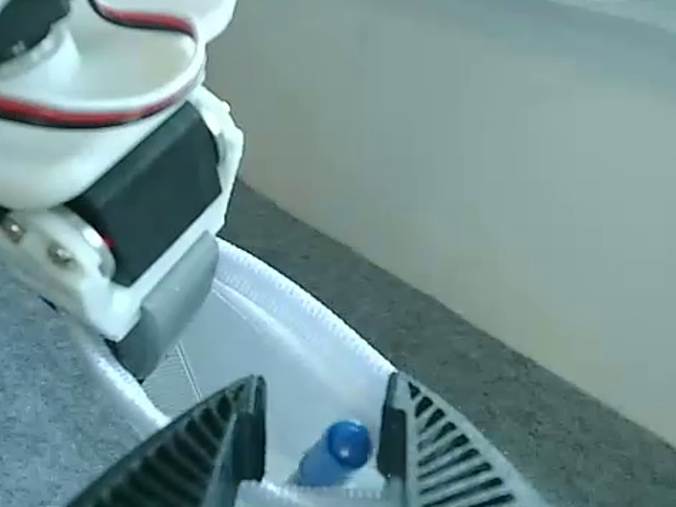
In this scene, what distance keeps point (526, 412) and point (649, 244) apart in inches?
5.12

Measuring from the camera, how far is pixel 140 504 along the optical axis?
88mm

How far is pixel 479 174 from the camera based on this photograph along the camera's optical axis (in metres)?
0.470

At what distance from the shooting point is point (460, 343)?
478 mm

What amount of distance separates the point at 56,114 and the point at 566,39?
1.199 feet

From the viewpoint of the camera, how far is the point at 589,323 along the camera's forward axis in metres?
0.442

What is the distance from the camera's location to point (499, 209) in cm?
46.6

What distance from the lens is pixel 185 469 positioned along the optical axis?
9.7 centimetres

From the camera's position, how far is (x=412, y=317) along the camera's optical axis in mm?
496

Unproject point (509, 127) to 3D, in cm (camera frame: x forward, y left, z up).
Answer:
(44.5, -11.6, 8.5)

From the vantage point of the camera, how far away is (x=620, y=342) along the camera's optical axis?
43.1cm

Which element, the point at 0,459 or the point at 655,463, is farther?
the point at 655,463

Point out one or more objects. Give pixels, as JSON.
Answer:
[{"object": "pen", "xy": [343, 449]}, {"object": "pouch", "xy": [299, 343]}]

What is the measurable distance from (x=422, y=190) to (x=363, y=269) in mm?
86

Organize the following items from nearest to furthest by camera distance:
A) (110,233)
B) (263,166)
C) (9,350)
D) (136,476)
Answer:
(136,476), (110,233), (9,350), (263,166)

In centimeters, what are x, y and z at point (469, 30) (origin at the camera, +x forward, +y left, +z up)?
(44.7, -8.9, 15.1)

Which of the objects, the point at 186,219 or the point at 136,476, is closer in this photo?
the point at 136,476

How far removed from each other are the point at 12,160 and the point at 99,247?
2.1 centimetres
